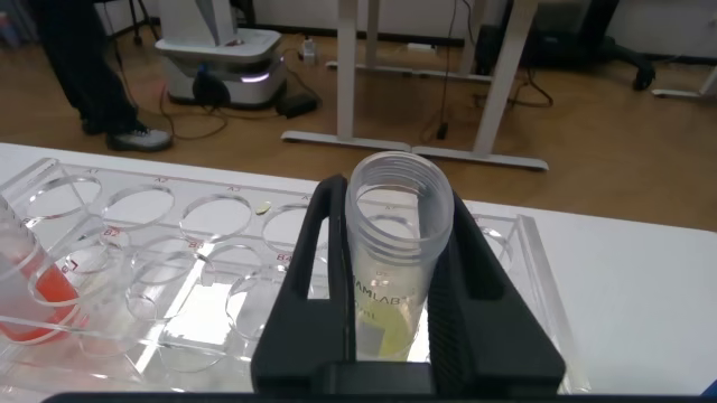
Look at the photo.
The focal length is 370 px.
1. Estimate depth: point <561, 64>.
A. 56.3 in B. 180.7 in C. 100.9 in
C
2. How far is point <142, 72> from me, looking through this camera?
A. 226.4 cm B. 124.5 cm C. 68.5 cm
A
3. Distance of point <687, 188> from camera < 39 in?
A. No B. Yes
A
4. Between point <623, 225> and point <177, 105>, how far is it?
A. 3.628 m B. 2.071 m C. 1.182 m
B
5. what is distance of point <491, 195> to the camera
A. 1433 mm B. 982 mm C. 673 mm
A
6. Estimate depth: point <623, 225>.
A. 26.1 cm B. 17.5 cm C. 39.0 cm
A
